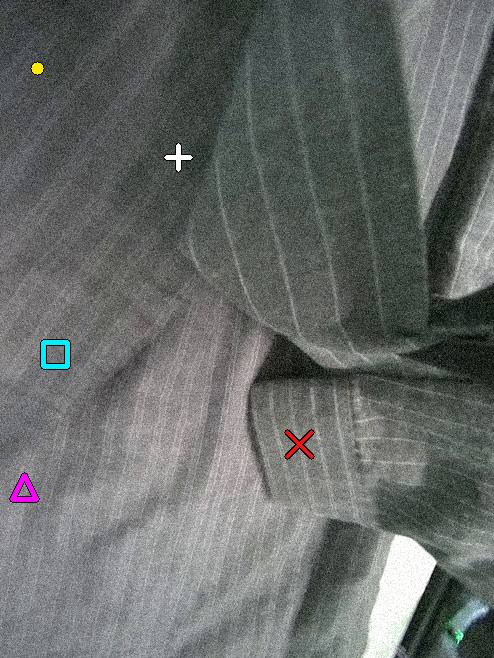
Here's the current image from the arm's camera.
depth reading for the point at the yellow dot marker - 11.4 centimeters
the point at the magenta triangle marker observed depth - 13.8 centimeters
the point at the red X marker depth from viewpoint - 15.2 centimeters
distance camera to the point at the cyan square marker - 13.2 centimeters
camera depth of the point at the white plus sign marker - 13.2 centimeters
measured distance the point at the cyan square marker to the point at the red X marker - 12.7 centimeters
